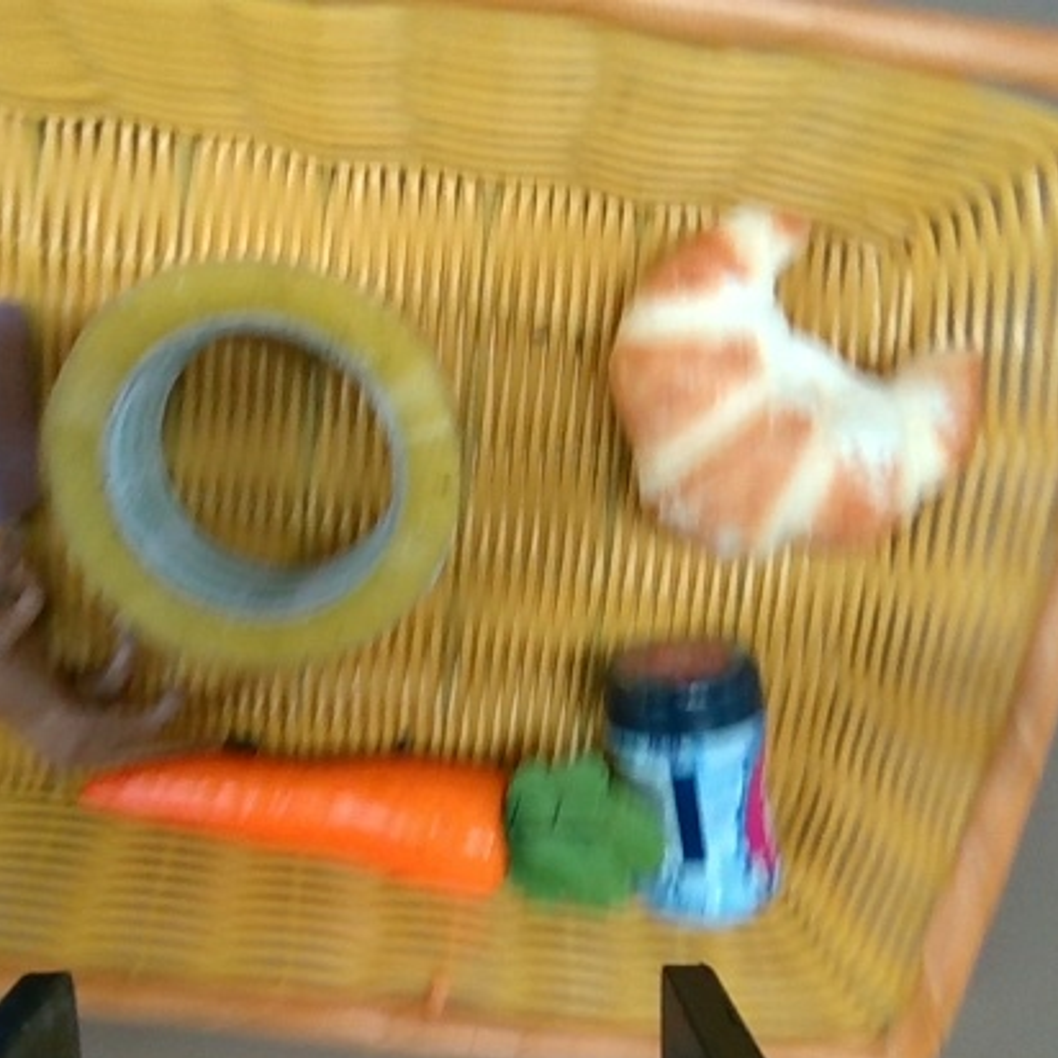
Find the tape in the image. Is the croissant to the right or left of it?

right

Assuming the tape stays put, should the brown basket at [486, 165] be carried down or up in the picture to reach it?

down

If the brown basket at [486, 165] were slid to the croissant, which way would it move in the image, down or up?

down

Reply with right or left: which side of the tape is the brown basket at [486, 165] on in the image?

right

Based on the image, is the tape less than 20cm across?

yep

